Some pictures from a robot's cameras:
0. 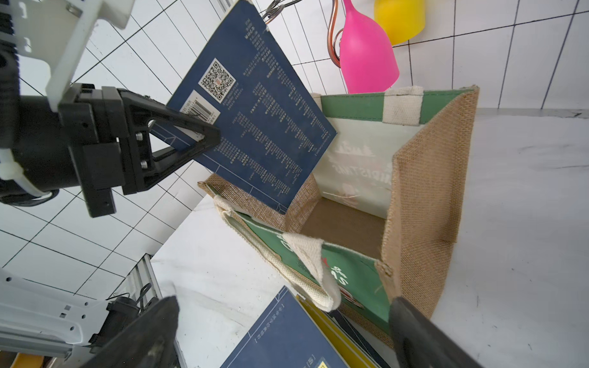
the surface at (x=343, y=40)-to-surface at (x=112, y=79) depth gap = 19.7 centimeters.
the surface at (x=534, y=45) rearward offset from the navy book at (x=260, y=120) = 12.6 centimeters.
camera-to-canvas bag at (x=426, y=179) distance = 21.2 centimeters.
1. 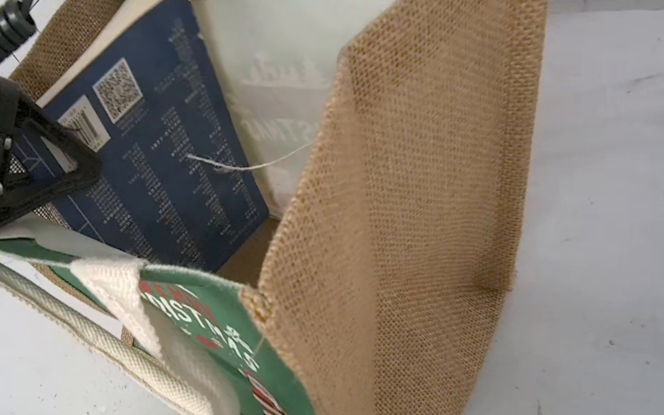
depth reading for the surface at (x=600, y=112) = 44.1 centimeters.
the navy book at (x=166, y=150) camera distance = 29.7 centimeters.
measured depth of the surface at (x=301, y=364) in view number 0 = 20.8 centimeters.
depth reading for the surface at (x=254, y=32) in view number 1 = 28.3 centimeters.
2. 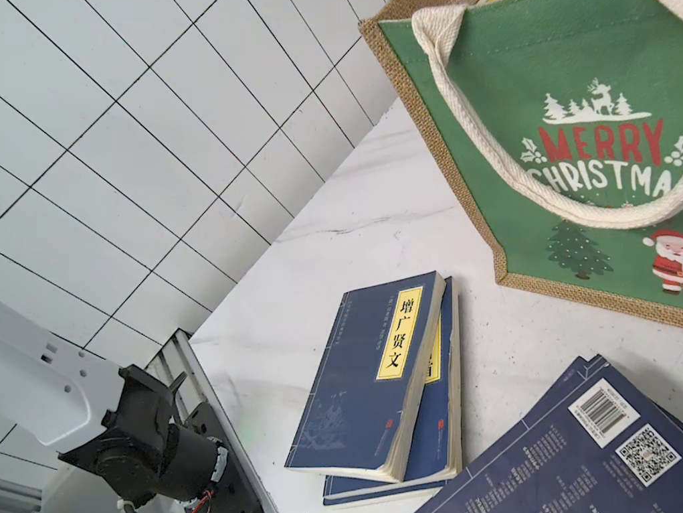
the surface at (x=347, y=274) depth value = 59.5 centimeters.
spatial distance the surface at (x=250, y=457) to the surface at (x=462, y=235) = 32.6 centimeters.
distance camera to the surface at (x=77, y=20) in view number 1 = 27.7 centimeters.
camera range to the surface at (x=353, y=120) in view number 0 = 27.6 centimeters.
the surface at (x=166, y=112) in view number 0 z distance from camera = 15.3 centimeters.
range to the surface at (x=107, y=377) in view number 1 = 37.6 centimeters.
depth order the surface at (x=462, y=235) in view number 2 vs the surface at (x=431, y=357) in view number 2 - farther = The surface at (x=462, y=235) in view number 2.
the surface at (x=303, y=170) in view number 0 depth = 29.3 centimeters.
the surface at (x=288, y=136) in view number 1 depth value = 32.9 centimeters.
